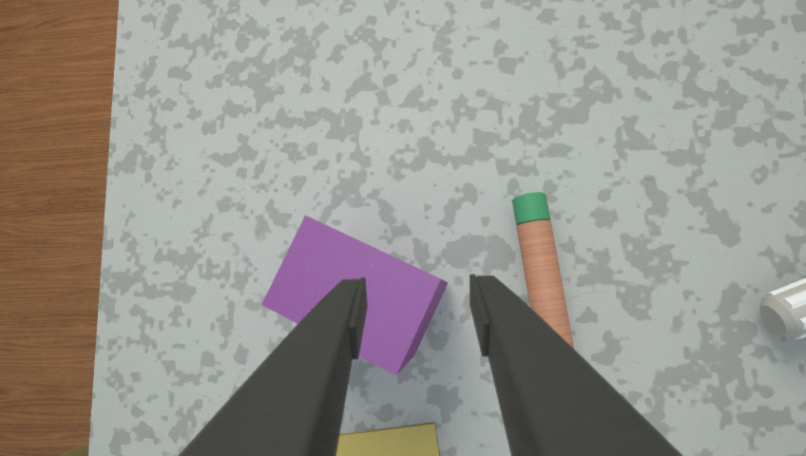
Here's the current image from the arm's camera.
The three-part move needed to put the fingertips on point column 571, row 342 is 8 centimetres right, 7 centimetres down and 7 centimetres forward.
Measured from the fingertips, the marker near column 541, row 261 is 11 centimetres away.
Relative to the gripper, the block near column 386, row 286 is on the left.
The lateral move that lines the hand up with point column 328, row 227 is 4 centimetres left.
